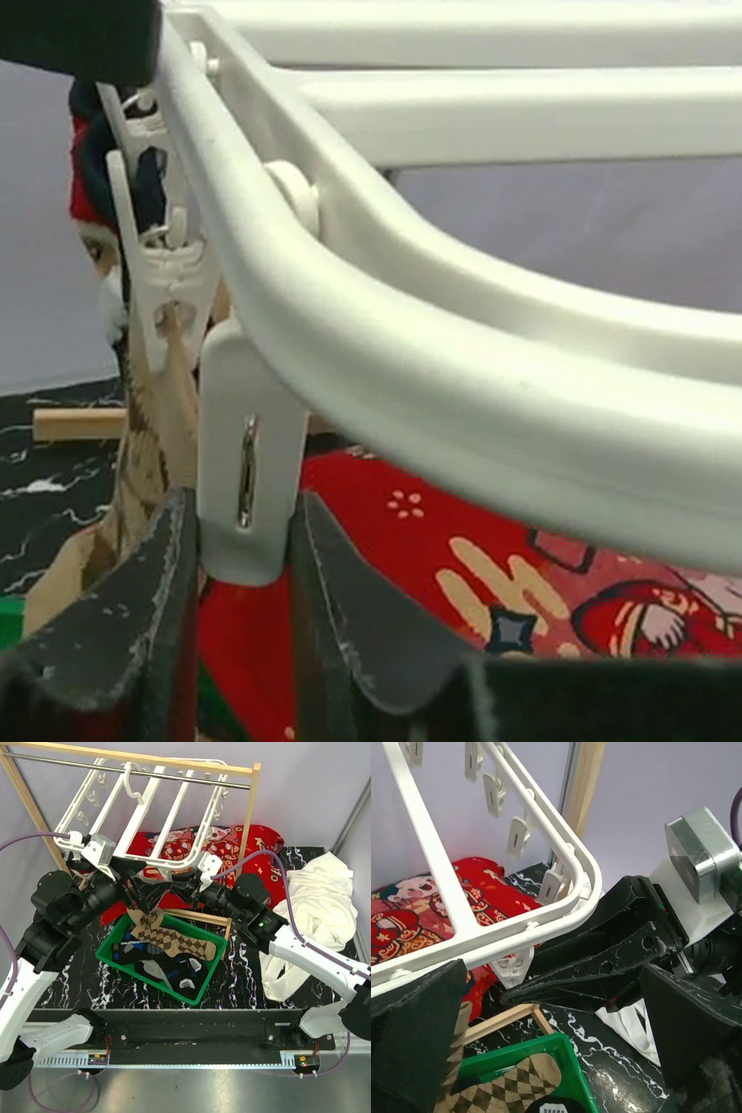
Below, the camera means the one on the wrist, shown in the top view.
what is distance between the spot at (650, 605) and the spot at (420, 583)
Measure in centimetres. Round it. 13 cm
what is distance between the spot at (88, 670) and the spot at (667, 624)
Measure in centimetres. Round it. 45 cm
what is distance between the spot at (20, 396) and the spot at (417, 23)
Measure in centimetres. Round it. 59 cm
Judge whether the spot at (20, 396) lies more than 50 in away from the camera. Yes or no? no
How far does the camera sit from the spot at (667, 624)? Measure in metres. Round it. 0.46 m
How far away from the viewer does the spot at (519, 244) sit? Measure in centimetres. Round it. 74 cm
